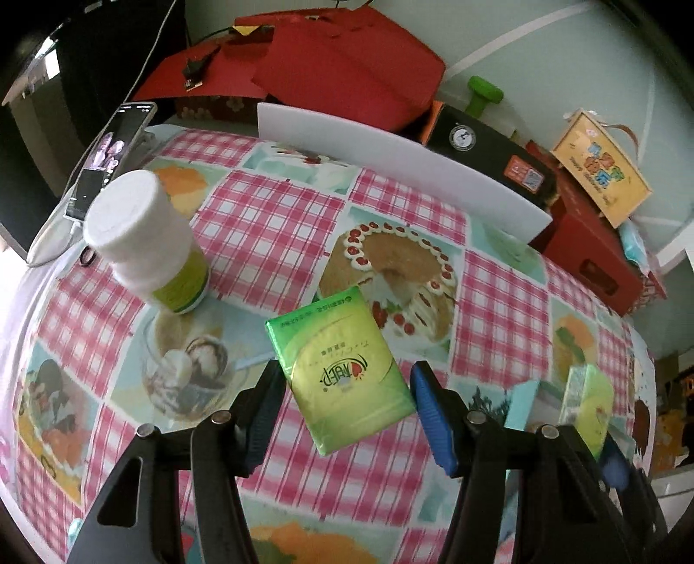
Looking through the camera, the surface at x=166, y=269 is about 12.1 cm away.
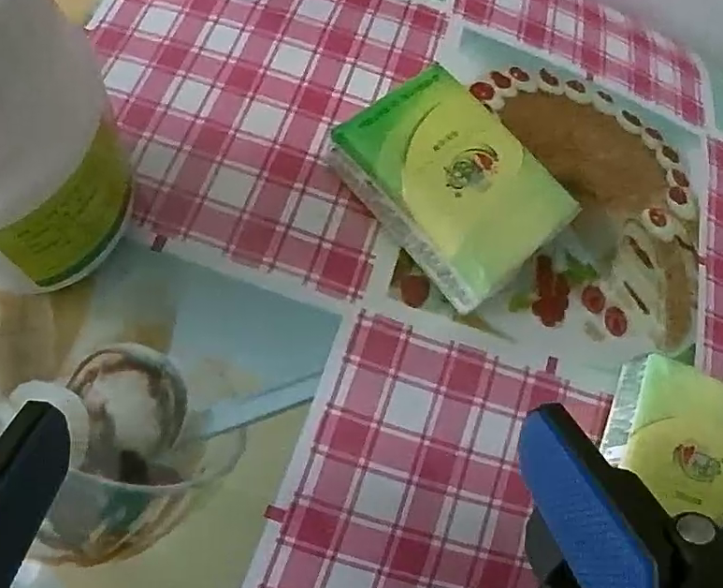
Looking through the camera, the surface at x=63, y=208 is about 11.0 cm away.
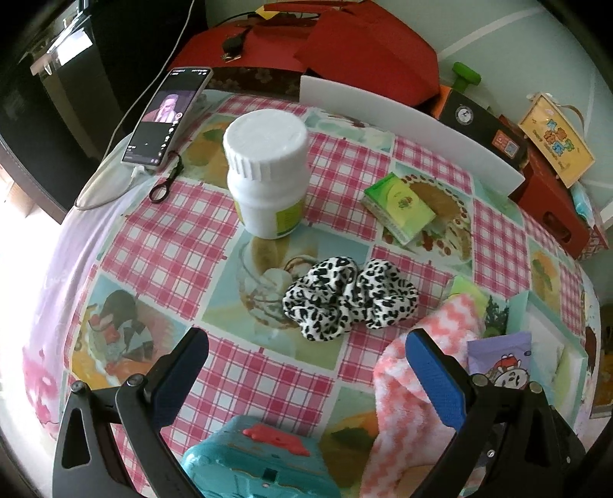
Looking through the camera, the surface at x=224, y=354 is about 16.5 cm away.
